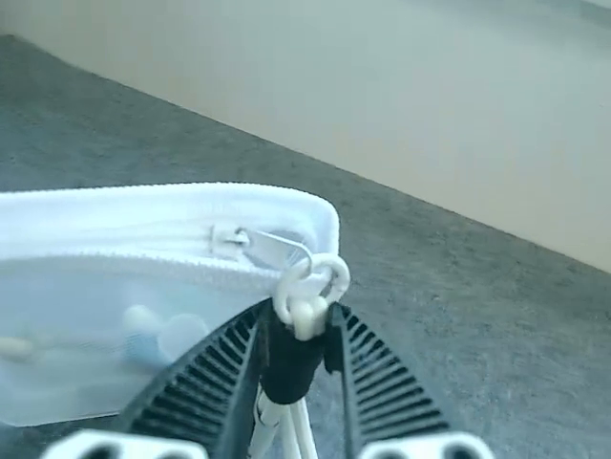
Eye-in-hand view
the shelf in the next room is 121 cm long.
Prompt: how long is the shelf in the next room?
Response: the shelf in the next room is 121 cm long.

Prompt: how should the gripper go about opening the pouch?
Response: hold the pull cord firmly and slide it gently along the zipper

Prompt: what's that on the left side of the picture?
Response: it's a white, see-through zippered pouch with a few small things inside.

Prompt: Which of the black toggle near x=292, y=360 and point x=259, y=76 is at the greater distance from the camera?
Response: point x=259, y=76

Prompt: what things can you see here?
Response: zippered pouch, cord loop, black gripper fingers, grey surface, pale wall

